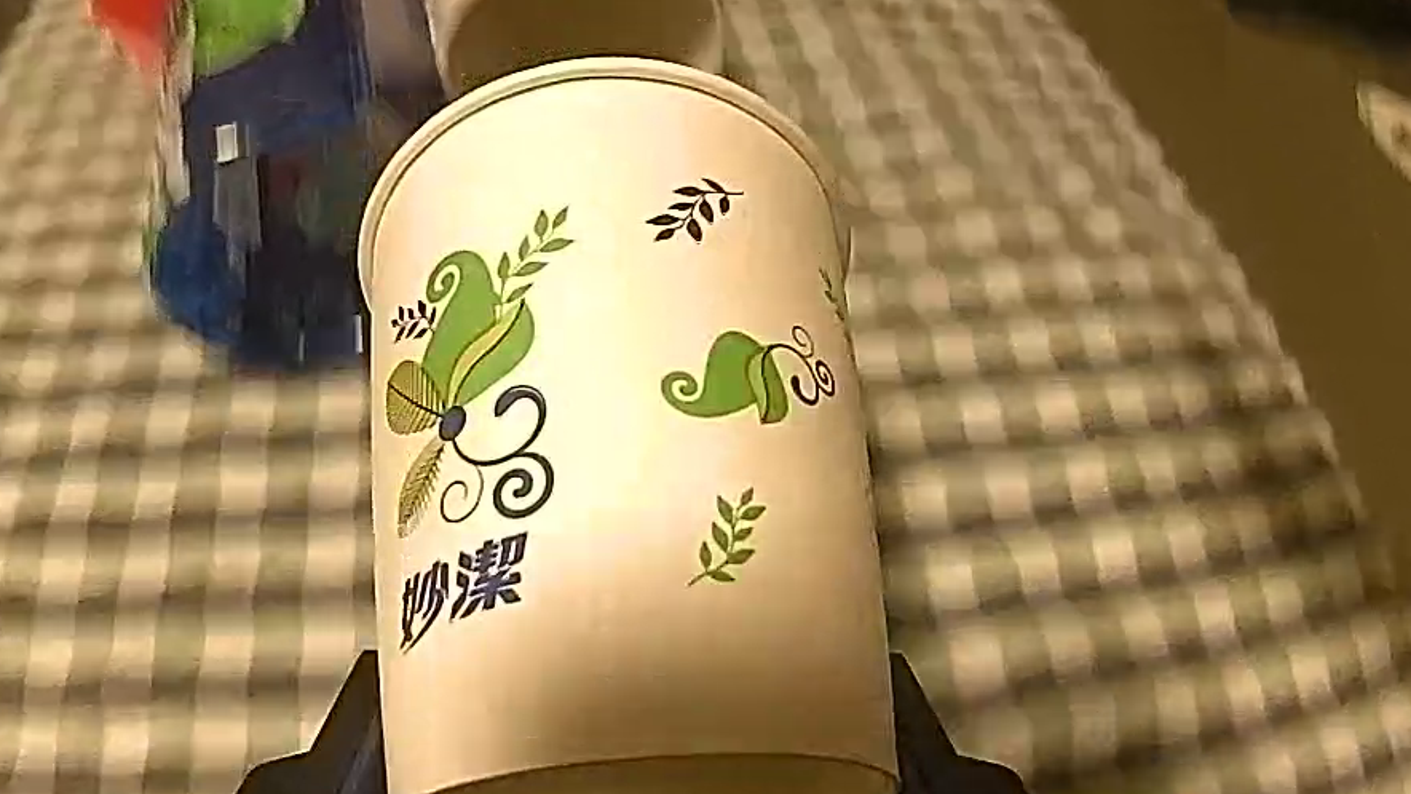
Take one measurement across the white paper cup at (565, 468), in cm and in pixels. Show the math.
Actual size: about 5.2 cm
Edge pixels: (374, 481), (865, 449)
Apparent size = sqrt((865 - 374)^2 + (481 - 449)^2) = 492 px
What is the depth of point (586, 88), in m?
0.11
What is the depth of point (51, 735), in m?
0.16
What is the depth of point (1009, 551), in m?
0.19
